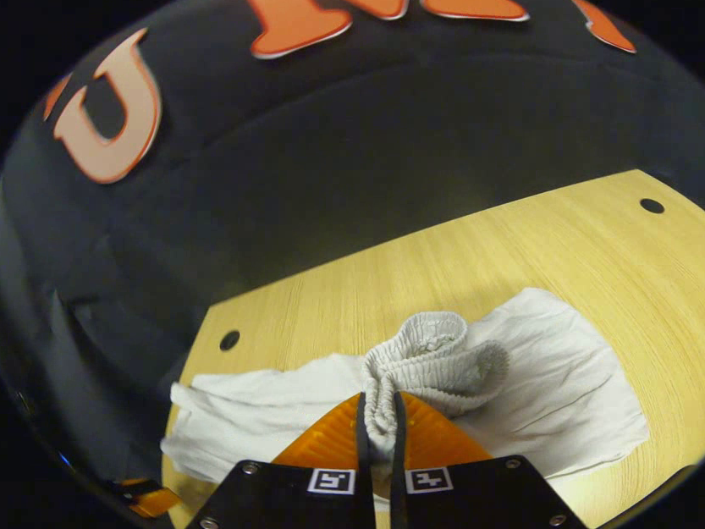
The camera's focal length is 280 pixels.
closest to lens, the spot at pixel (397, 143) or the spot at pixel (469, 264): the spot at pixel (469, 264)
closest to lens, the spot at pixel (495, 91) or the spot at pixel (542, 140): the spot at pixel (495, 91)
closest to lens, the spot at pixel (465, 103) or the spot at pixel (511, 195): the spot at pixel (465, 103)
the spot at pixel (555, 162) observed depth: 0.413 metres
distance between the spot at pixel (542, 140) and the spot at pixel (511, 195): 0.156 metres
